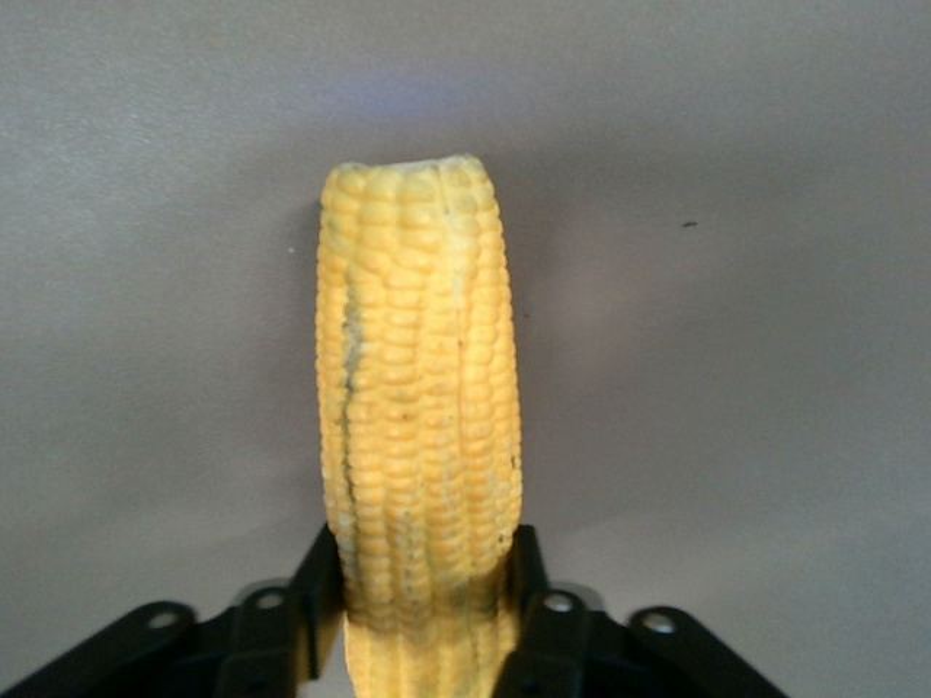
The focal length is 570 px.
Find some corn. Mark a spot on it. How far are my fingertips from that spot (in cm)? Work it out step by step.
Where the fingertips would meet: at (432, 556), depth ≈ 16.4 cm
Corn: at (415, 330), depth ≈ 12.0 cm
Forward = object depth - fingertip depth = 12.0 - 16.4 = -4.4 cm
Right of the fingertips ≈ -0.1 cm
Down from the fingertips ≈ -6.4 cm
Distance = sqrt(forward^2 + right^2 + down^2) = sqrt((-4.4)^2 + (-0.1)^2 + (-6.4)^2) = 7.8 cm
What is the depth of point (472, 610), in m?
0.136
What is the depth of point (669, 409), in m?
0.167
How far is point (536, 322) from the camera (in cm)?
15.5
